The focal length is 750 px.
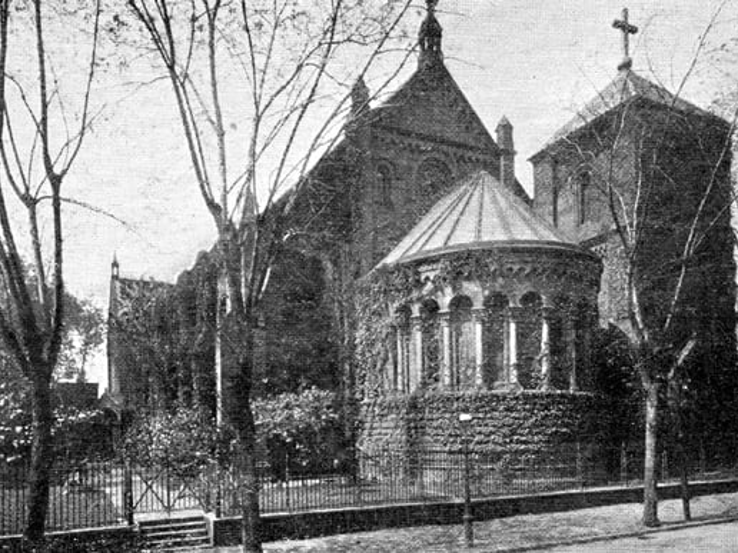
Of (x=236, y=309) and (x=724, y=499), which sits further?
(x=724, y=499)

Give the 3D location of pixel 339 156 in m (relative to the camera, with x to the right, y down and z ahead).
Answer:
(-1.12, -4.59, 28.61)

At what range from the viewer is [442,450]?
2106 cm

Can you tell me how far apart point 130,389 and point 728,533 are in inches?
1474

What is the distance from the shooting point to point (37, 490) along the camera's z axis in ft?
32.7

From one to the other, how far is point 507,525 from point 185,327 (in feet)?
69.0

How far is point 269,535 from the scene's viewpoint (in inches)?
608

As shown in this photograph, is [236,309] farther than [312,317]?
No

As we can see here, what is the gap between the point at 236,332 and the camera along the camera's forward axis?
1316 centimetres

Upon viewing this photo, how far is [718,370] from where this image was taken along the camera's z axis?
2737 centimetres

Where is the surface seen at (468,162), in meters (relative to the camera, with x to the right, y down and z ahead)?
(4.08, -4.70, 30.80)

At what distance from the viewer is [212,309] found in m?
32.4

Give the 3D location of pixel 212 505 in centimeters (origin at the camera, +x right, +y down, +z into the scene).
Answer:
(-343, 501, 1635)

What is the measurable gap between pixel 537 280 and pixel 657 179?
7.74 m

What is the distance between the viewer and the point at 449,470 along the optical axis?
1963cm

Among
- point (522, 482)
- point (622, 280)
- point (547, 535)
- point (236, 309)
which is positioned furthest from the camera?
point (622, 280)

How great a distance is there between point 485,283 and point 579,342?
11.4ft

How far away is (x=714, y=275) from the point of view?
27.1 meters

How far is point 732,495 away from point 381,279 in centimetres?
1175

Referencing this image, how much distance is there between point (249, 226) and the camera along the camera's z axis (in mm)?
14404

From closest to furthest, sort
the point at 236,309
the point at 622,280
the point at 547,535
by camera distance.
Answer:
the point at 236,309, the point at 547,535, the point at 622,280

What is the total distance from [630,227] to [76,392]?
4577 centimetres

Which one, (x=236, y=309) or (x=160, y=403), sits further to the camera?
(x=160, y=403)
